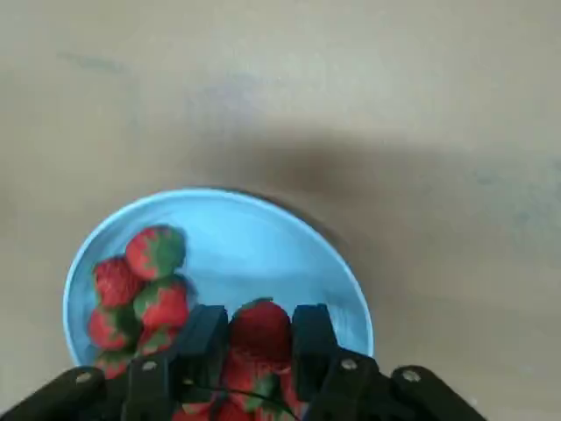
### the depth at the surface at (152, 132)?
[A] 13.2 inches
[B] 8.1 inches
B

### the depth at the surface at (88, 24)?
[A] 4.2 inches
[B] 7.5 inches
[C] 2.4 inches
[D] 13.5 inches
B

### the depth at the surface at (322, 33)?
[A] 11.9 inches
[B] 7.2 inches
B

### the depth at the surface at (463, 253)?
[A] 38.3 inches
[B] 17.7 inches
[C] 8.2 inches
C

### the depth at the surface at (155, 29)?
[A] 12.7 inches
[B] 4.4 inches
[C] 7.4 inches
C

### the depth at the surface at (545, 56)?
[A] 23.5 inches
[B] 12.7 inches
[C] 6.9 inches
C

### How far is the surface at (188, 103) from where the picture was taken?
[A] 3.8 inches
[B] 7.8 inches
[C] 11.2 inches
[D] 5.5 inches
B

